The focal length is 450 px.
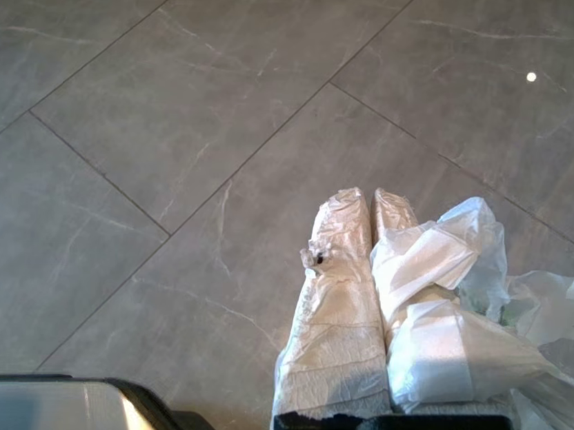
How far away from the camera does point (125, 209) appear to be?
0.802 m

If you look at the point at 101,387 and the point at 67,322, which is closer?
the point at 101,387

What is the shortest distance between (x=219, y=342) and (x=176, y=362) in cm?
7.0

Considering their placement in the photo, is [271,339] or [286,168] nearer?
[271,339]

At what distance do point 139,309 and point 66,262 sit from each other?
0.518 feet

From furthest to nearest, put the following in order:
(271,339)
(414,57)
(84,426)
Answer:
(414,57), (271,339), (84,426)

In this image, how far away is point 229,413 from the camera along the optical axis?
64.5 centimetres

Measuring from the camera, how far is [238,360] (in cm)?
67.3

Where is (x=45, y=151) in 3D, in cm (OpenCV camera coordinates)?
(-44.6, -11.6, 87.2)

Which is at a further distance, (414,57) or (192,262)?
(414,57)

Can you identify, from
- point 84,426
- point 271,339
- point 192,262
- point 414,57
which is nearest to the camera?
point 84,426

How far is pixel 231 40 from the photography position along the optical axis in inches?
36.87

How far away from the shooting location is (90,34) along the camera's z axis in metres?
0.986

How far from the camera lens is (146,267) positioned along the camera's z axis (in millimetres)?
753

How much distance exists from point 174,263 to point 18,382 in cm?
32.9

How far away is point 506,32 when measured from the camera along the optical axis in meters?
0.875

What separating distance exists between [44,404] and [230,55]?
2.329ft

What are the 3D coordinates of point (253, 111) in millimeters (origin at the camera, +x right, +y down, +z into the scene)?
(-62, -194, 857)

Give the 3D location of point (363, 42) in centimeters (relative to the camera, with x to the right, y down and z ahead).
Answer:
(15.6, -34.9, 90.0)

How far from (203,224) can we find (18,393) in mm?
388

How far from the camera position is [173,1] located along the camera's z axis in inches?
39.37

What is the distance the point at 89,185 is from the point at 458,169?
0.656 meters

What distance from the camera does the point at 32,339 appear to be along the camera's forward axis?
0.725 meters
